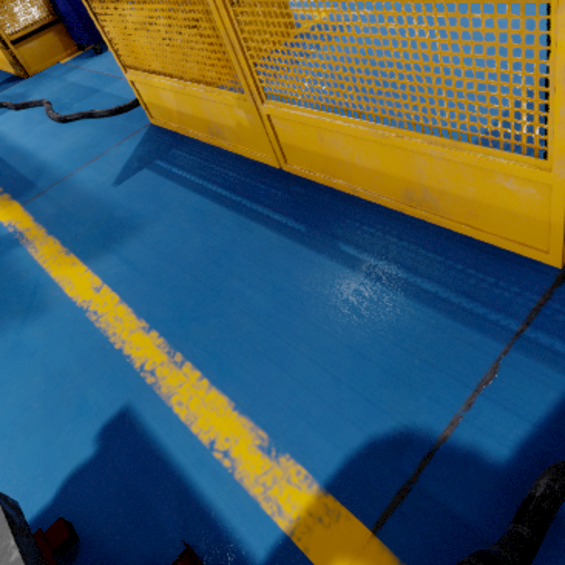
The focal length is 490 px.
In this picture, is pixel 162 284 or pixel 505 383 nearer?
pixel 505 383

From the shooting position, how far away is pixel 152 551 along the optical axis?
1.95 m

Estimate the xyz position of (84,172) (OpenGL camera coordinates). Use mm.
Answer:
(-1751, 1000, -4504)

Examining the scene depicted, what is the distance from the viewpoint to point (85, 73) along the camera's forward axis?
22.2ft

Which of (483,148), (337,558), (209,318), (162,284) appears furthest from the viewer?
(162,284)

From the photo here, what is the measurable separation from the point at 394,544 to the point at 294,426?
59 cm

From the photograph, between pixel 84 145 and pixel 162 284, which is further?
pixel 84 145

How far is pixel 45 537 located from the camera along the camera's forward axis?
206 centimetres

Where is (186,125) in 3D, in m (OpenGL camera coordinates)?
(-0.83, 1.37, -4.29)

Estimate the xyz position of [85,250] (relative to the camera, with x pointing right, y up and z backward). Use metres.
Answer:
(-1.36, 0.23, -3.57)

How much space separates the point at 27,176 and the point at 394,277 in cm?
394

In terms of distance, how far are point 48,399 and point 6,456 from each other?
0.30 m

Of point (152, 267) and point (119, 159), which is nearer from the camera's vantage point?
point (152, 267)

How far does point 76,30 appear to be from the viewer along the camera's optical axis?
7225mm

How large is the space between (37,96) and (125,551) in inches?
252

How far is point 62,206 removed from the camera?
4.17 m

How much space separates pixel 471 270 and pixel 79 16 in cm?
691

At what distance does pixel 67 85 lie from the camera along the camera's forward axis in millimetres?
6609

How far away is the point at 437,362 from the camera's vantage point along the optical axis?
2.05 meters

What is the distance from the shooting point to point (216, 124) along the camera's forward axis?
3809 millimetres

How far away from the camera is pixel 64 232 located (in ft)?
12.6

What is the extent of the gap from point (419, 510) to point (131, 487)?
3.84ft

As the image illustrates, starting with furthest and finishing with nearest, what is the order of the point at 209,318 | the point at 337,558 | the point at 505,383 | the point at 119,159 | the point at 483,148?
1. the point at 119,159
2. the point at 209,318
3. the point at 483,148
4. the point at 505,383
5. the point at 337,558
